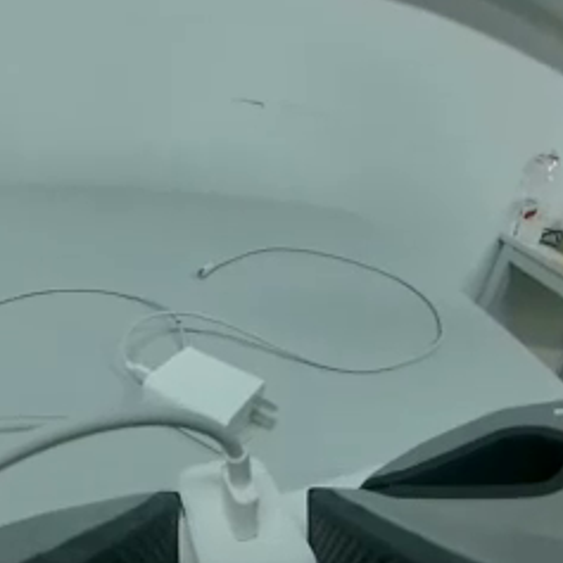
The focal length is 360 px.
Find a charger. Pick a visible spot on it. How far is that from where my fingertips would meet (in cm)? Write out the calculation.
Where the fingertips would meet: at (269, 488), depth ~ 11.0 cm
Charger: at (195, 383), depth ~ 22.6 cm
Ahead = object depth - fingertip depth = 22.6 - 11.0 = 11.6 cm
Right of the fingertips ~ -3.9 cm
Down from the fingertips ~ -1.5 cm
Total distance = sqrt(ahead**2 + right**2 + down**2) = sqrt(11.6**2 + (-3.9)**2 + (-1.5)**2) = 12.3 cm
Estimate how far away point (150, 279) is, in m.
0.42
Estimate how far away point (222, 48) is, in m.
0.77
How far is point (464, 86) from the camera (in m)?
0.81
